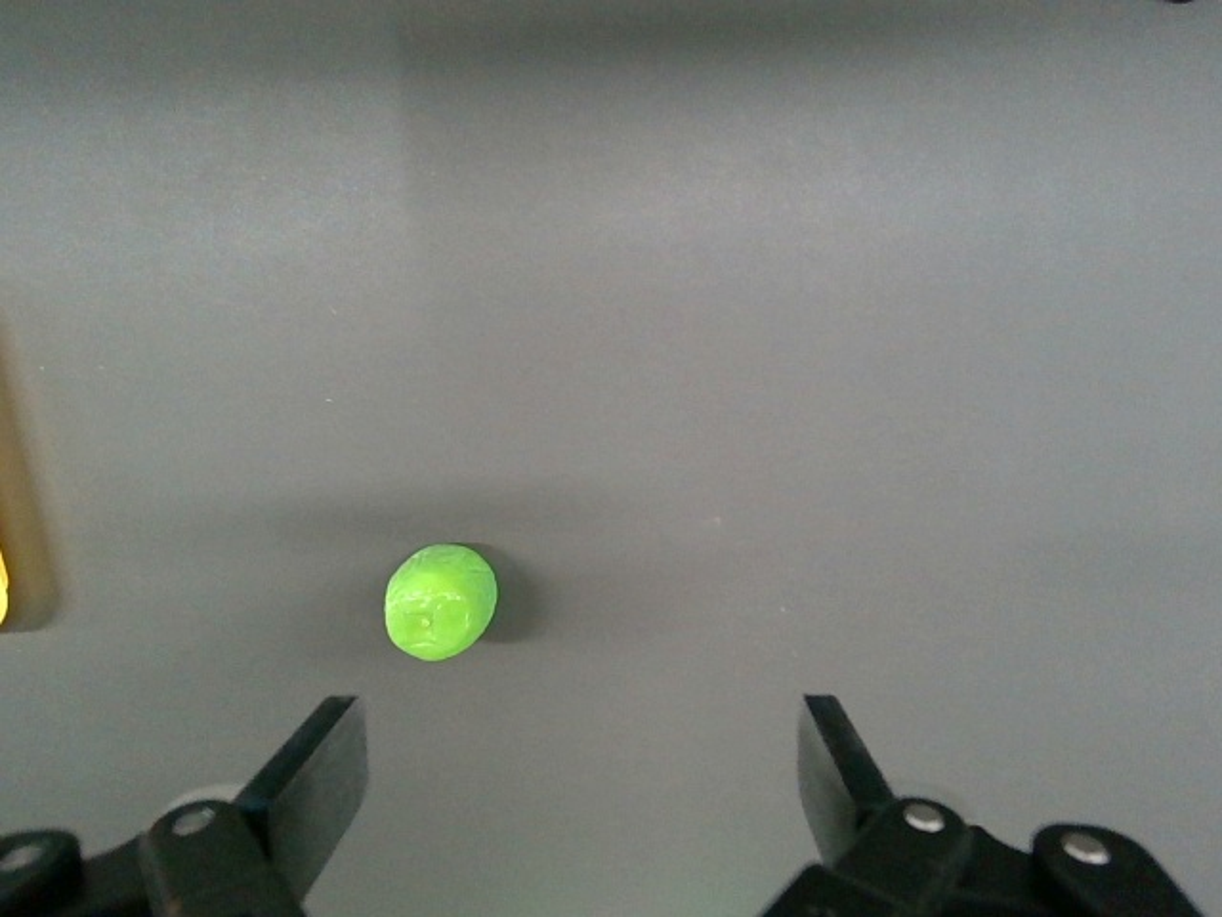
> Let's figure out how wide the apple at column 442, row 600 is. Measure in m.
0.084 meters
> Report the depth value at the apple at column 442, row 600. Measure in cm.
48.9 centimeters
